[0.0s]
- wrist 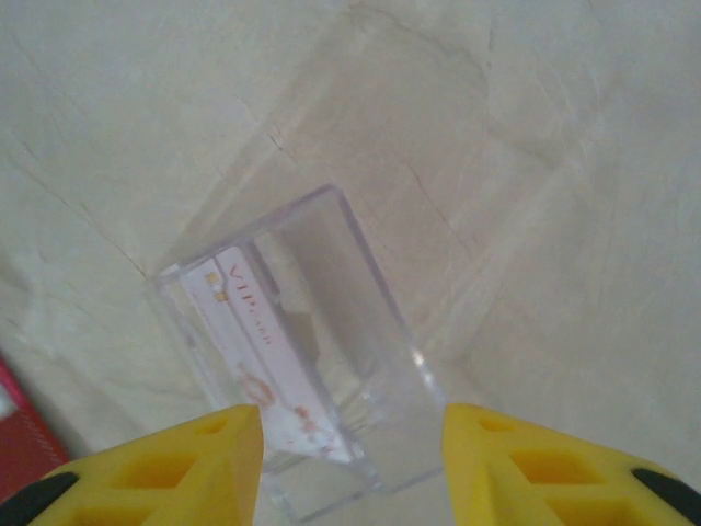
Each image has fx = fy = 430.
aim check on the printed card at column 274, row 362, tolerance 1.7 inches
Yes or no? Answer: No
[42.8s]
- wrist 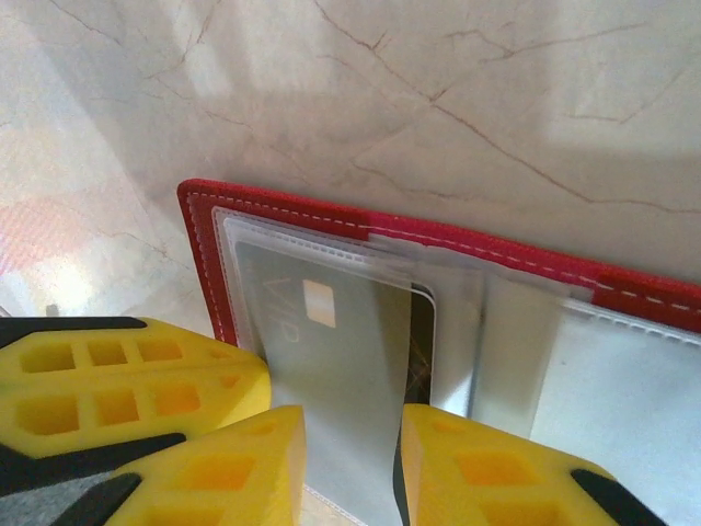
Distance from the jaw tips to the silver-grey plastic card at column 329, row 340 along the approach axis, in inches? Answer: 0.6 inches
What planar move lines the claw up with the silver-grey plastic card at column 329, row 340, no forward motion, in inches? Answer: 0.2 inches to the left, 0.5 inches up
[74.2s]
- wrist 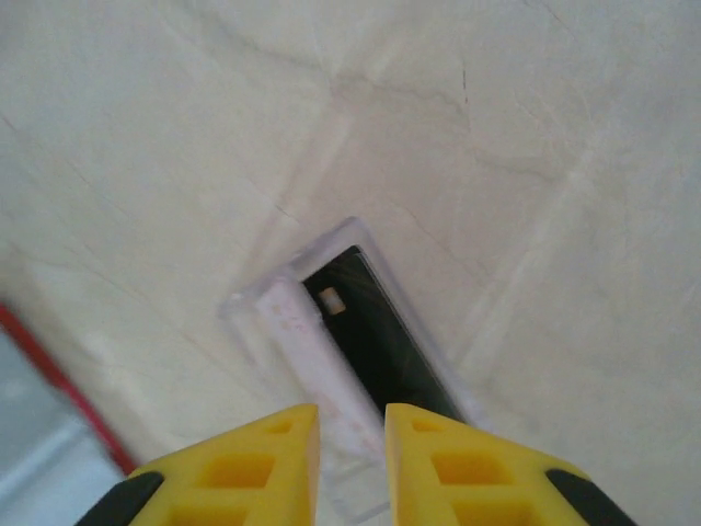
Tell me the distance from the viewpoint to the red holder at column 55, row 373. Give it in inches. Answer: 8.4 inches
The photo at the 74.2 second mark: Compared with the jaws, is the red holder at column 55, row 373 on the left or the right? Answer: Left
